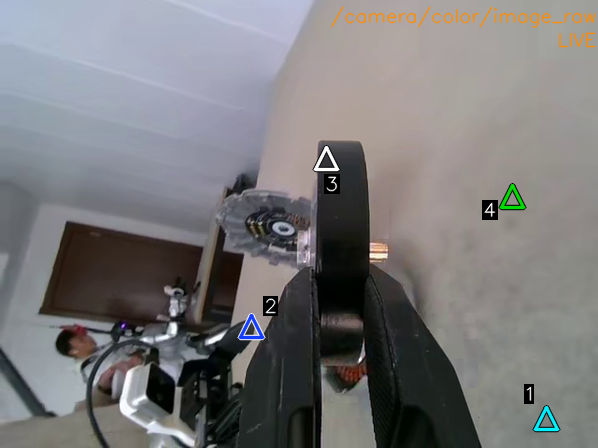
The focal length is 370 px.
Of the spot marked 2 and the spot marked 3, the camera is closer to the spot marked 3.
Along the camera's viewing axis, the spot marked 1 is 0.133m out.
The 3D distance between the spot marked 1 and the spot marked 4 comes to 0.091m.
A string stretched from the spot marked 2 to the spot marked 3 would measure 0.305m.
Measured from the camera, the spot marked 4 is 0.168m away.
